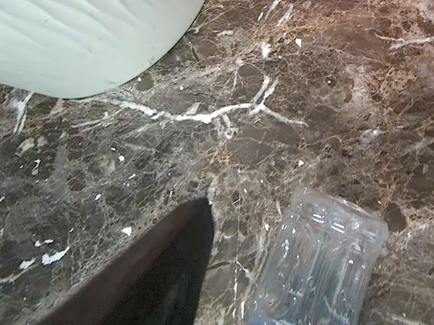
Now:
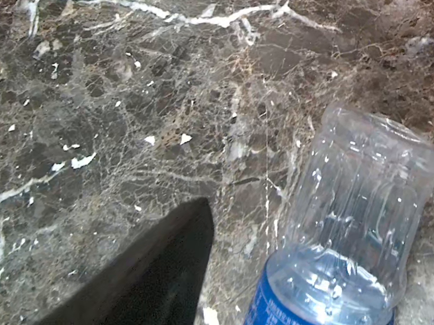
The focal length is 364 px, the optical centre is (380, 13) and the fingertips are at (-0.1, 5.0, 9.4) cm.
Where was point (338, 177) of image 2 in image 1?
[303, 246]
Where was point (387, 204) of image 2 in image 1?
[344, 274]
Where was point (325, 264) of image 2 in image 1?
out of view
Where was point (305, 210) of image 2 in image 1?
[272, 282]
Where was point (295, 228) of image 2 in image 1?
[263, 300]
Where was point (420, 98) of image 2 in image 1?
[372, 181]
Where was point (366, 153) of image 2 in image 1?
[327, 225]
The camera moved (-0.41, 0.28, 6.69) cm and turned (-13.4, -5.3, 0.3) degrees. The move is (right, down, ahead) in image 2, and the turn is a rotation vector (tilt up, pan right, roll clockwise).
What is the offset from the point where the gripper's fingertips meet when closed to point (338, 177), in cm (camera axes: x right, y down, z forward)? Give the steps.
Same point in image 1: (303, 246)
Lens distortion: small, but non-square pixels can throw off triangulation
Depth by eye ≈ 15.6 cm
Right of the camera ≈ -1.8 cm
Down from the camera ≈ 6.6 cm
Offset = (right, down, depth) - fingertips = (-1.8, 6.6, 15.6) - (-0.1, 5.0, 9.4) = (-1.7, 1.6, 6.2) cm
Between the fingers? no
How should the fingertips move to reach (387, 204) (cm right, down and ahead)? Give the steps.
Same point in image 1: (344, 274)
Lens distortion: small, but non-square pixels can throw off triangulation
Depth by eye ≈ 15.1 cm
Right of the camera ≈ 0.3 cm
Down from the camera ≈ 7.4 cm
Offset = (right, down, depth) - fingertips = (0.3, 7.4, 15.1) - (-0.1, 5.0, 9.4) = (0.4, 2.4, 5.7) cm
Between the fingers? no
